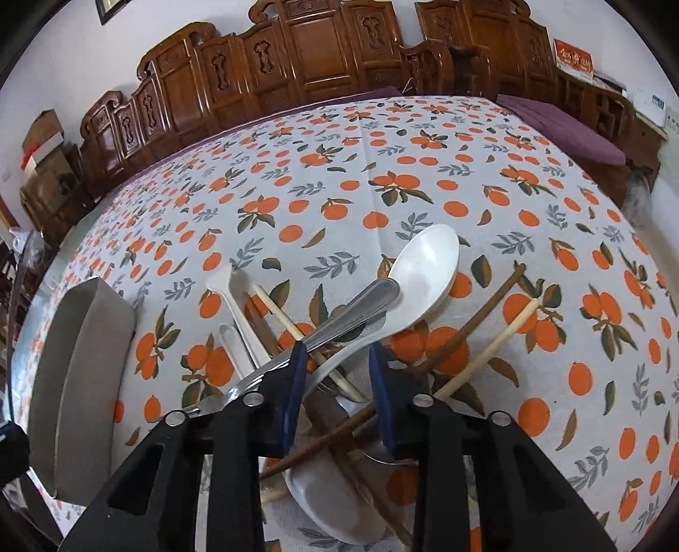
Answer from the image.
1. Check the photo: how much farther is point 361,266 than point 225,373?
Approximately 0.030 m.
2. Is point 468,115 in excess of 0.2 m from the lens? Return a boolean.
True
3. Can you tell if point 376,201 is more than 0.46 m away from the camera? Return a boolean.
False
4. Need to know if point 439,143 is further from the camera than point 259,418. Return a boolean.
True
